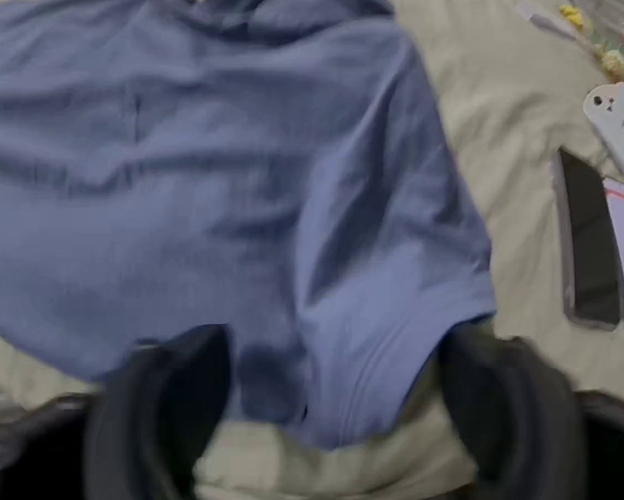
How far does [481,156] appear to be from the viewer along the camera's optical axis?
0.20 metres

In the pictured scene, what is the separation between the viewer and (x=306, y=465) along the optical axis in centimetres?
12.9

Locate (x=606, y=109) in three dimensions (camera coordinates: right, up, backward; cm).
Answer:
(37.0, 15.7, -24.1)

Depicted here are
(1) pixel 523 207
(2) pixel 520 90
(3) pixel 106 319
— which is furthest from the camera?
(2) pixel 520 90

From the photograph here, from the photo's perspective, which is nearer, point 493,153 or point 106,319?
point 106,319

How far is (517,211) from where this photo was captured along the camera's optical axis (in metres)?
0.20

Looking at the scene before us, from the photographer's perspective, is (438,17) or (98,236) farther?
(438,17)

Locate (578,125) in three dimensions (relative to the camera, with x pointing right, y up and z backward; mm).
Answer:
(313, 131, -253)

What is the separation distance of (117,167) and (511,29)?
19.66 inches

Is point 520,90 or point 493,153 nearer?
point 493,153

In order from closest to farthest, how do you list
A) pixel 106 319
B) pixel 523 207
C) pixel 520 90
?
pixel 106 319 → pixel 523 207 → pixel 520 90

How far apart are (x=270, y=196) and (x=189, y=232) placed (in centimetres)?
5.7

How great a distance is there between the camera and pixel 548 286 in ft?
0.59

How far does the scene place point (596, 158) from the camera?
241mm

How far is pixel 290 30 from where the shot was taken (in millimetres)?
229

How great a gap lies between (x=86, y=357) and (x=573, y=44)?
790 millimetres

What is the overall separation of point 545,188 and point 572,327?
117mm

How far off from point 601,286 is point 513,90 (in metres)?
0.21

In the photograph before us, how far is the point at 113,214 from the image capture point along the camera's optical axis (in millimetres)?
187

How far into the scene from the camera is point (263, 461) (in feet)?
0.42

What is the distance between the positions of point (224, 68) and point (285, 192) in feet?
0.38

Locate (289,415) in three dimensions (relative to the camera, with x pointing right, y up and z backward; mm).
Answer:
(-11, -75, -130)

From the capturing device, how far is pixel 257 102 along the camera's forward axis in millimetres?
212
